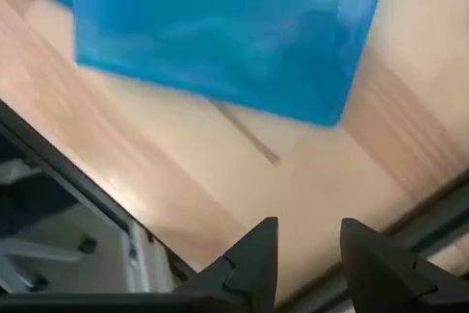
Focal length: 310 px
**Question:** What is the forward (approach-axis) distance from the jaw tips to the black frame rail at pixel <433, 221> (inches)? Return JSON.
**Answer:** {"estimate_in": 2.1}

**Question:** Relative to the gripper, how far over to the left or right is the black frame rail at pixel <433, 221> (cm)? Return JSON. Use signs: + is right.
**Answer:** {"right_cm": 7.2}

